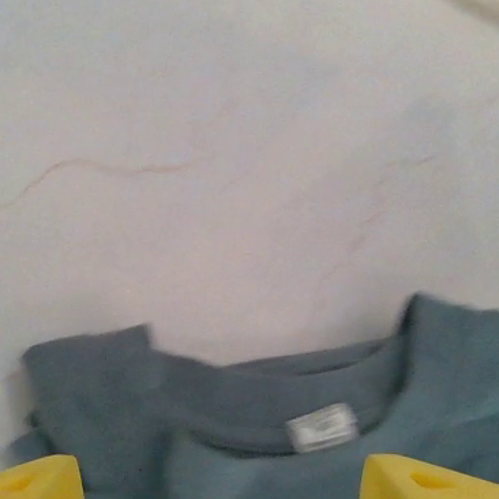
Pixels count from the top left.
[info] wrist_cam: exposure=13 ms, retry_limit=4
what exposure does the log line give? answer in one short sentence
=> the exposure is 13 ms.
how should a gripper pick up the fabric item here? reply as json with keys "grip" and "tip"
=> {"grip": "gentle pinch", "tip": "grab a fold of the fabric and lift slowly so it doesn't slip"}
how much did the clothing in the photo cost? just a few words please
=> can't tell from a photo
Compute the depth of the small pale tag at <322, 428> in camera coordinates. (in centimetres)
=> 22.5 centimetres, roughly.
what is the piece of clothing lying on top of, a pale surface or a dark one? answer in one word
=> pale
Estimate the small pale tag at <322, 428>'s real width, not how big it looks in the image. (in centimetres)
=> Maybe 1.6 centimetres.
